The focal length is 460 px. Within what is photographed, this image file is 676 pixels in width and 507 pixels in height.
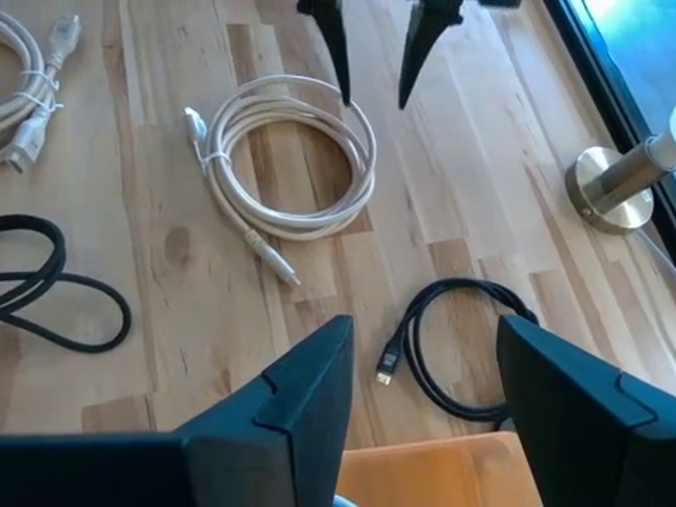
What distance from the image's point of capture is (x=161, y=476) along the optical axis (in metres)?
0.037

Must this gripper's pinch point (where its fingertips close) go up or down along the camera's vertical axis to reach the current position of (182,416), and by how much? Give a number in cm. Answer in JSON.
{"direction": "down", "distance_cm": 8.8}

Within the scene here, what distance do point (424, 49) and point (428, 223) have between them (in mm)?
148

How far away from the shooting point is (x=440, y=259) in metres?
0.393

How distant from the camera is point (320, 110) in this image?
0.409m

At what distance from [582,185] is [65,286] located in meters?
0.456

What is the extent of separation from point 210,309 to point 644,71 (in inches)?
92.91

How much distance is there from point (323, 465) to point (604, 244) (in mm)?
455

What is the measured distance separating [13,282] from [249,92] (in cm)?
23.2

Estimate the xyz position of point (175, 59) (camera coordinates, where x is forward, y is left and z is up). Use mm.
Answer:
(417, 141, 170)

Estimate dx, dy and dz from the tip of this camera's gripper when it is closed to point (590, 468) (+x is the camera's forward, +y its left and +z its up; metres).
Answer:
(-0.044, -0.014, -0.013)

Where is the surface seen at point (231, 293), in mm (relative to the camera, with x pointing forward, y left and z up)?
(348, 77, -30)

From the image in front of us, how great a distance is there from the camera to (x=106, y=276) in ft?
1.104

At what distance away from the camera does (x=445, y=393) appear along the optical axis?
13.66 inches

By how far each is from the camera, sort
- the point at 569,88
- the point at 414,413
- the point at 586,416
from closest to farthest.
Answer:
the point at 586,416, the point at 414,413, the point at 569,88

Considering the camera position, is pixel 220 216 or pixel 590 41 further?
pixel 590 41

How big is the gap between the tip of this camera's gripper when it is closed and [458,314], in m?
0.283

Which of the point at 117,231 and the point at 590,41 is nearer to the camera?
the point at 117,231

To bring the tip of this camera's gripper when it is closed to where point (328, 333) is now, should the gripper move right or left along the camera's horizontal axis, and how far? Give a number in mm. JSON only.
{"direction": "left", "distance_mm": 25}

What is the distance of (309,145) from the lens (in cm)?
41.1

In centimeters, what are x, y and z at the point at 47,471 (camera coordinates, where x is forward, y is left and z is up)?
(3.8, 2.2, -1.7)

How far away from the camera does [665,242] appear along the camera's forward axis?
450mm

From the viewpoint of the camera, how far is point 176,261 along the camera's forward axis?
350 millimetres

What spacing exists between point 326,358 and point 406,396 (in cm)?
28.3

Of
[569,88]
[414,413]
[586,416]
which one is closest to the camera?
[586,416]

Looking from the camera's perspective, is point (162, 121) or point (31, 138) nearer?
point (31, 138)

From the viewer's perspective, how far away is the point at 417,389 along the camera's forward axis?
346 millimetres
